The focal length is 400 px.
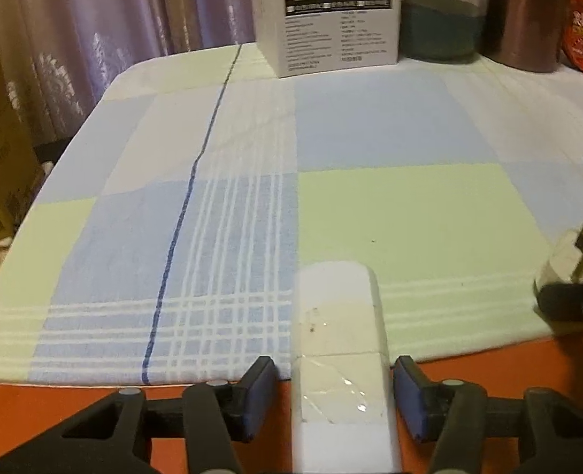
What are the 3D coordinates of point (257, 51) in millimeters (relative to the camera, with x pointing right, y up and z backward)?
(-47, 231, -460)

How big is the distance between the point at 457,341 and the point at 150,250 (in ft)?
0.58

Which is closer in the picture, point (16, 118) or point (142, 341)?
point (142, 341)

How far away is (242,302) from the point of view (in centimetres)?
19.8

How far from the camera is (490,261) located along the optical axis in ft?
0.66

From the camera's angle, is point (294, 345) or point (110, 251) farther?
point (110, 251)

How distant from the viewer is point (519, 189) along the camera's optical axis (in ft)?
0.79

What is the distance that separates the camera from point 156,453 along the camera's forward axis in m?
0.14

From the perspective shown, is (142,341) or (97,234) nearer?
(142,341)

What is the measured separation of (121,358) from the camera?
0.591 feet

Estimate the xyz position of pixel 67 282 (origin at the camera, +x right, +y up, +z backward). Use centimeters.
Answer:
(-14.0, -2.5, -22.0)

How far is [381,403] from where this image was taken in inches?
5.23

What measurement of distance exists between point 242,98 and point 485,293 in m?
0.28

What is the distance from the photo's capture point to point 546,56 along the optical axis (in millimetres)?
384

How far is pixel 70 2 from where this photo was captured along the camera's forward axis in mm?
1044

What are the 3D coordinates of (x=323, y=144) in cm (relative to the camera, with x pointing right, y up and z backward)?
(2.3, 6.9, -29.3)

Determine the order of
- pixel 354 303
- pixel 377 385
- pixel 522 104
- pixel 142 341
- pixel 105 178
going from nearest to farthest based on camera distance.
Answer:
pixel 377 385
pixel 354 303
pixel 142 341
pixel 105 178
pixel 522 104

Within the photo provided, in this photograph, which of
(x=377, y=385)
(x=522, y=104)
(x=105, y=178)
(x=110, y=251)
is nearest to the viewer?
(x=377, y=385)

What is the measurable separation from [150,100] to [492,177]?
0.34m

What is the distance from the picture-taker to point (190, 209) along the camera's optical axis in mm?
253

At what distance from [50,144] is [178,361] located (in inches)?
62.08

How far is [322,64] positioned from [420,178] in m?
0.20

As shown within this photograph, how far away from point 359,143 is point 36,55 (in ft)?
4.74
